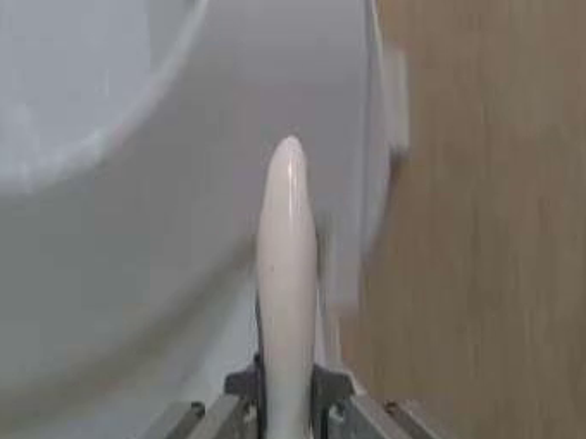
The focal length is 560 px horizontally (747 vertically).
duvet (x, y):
Can't see any duvet.
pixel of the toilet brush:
(285, 293)
